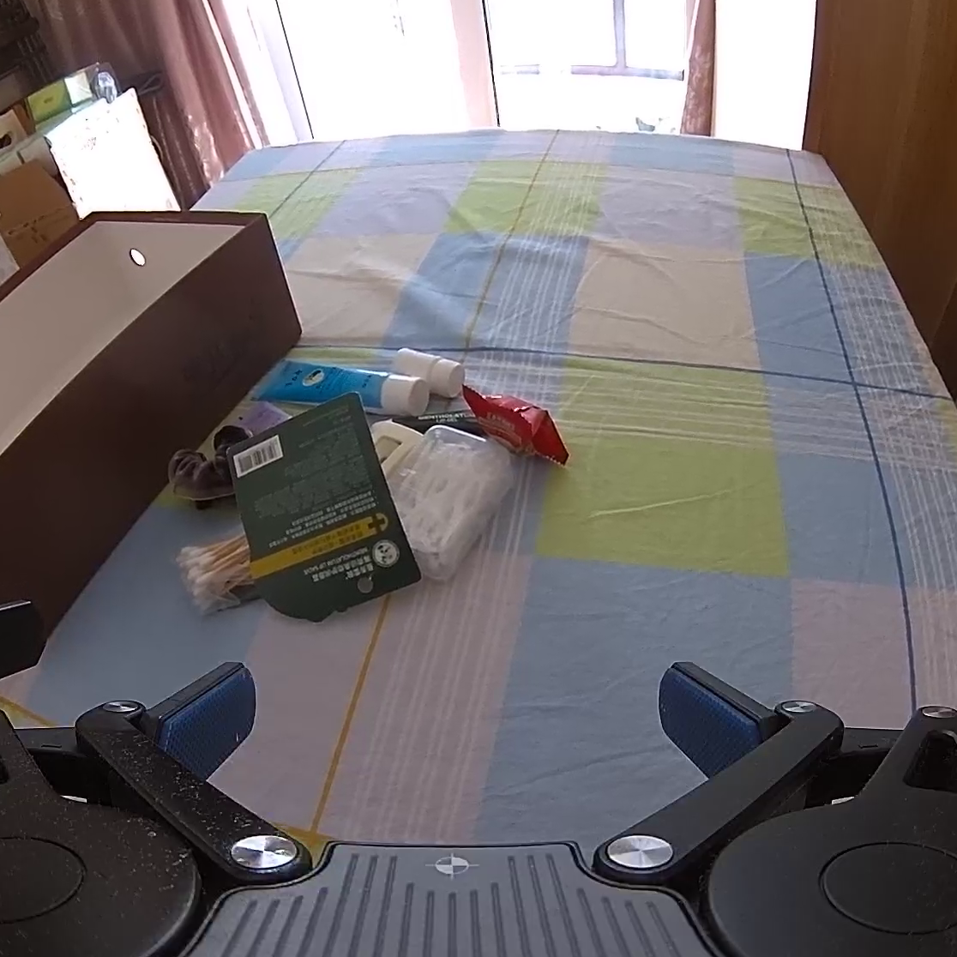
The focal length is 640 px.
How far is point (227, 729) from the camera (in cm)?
11.4
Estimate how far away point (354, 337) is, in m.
0.503
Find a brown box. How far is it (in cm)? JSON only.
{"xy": [93, 436], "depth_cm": 35.5}
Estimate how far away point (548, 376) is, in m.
0.445
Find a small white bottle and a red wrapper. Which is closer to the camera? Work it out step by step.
Small white bottle: pixel (428, 371), depth: about 43.1 cm
Red wrapper: pixel (522, 431), depth: about 35.4 cm
Comparison: 35.4 < 43.1
Answer: red wrapper
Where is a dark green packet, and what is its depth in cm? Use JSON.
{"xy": [321, 504], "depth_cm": 34.1}
